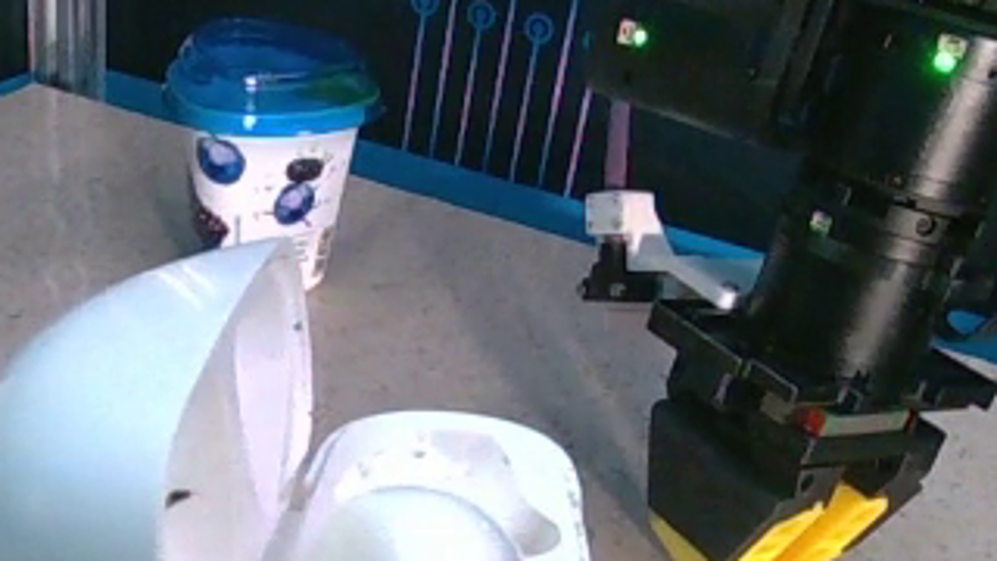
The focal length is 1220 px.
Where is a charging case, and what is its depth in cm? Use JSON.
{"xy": [157, 506], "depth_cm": 6.3}
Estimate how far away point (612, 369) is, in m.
0.558
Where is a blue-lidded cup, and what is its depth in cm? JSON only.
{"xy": [272, 101], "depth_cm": 51.5}
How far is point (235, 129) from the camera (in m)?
0.508
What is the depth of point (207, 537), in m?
0.069
